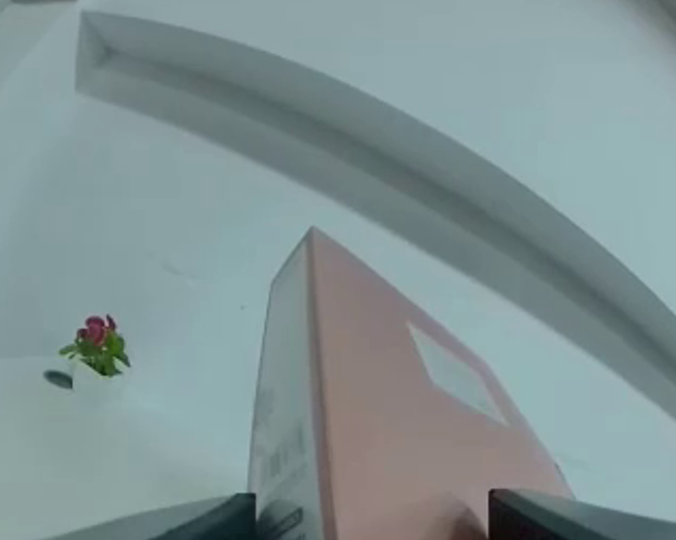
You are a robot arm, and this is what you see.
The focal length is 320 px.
- Depth-wise, point (491, 327) or the pink box at (374, 502): which comes first?
- Of point (491, 327) and the pink box at (374, 502), nearest the camera position is the pink box at (374, 502).
- Depth-wise, point (461, 163) or point (536, 515): which comes first?
- Of point (461, 163) and point (536, 515), nearest the camera position is point (536, 515).
- How far into the scene is point (126, 312), counting from the camera?
- Looking through the camera, point (126, 312) is about 66cm away.
- How far away does point (615, 419) sit from the point where this was shot?
- The range from the camera to point (615, 419) is 64cm.
- How much distance separates the camera from point (636, 133)?
- The range from the camera to point (636, 133) is 67cm.
- Estimate how far from the lens point (608, 436) is.
- From the lens, point (608, 436) is about 63cm away.
- How far is the pink box at (374, 502) from point (615, 419)?
- Measured point to point, the pink box at (374, 502) and point (615, 419) are 102cm apart.
